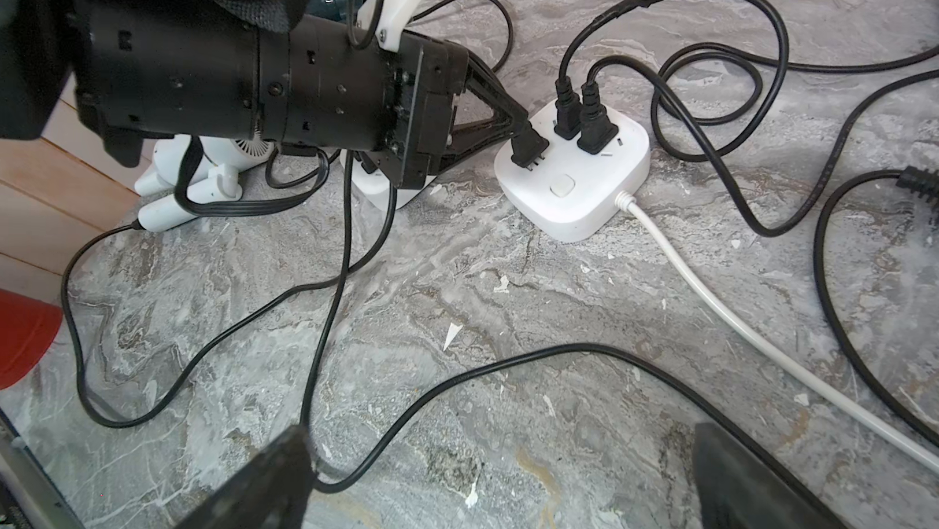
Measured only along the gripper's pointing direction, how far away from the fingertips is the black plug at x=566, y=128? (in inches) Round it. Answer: 9 inches
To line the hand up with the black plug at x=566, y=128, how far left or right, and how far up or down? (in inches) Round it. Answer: right: 2 inches / up: 1 inch
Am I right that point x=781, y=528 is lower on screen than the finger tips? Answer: yes
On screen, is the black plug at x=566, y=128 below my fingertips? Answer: no
